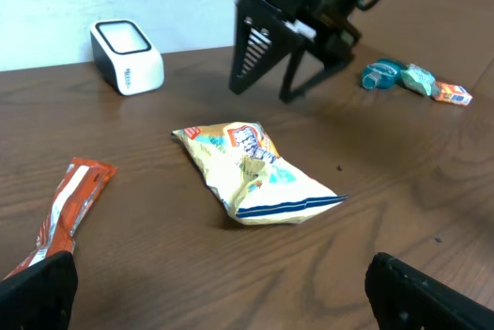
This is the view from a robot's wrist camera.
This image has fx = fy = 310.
- the bottle at [380, 75] width estimate: 8.3 cm.
- proximity winner the packet at [268, 194] vs the bottle at [380, 75]: The packet.
